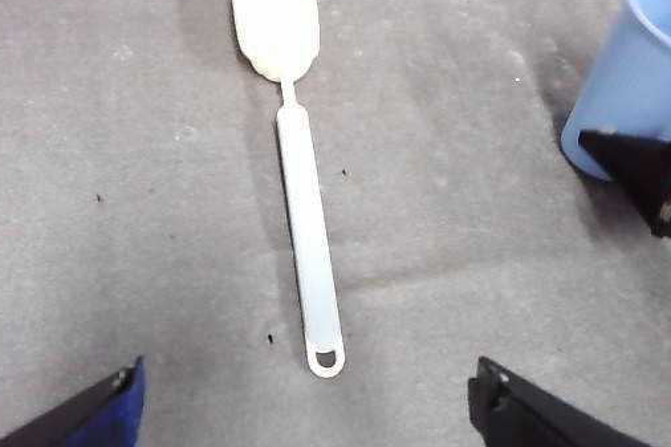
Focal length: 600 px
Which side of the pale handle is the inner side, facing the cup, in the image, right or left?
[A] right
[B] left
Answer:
A
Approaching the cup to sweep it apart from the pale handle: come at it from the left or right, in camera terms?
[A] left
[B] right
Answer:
A
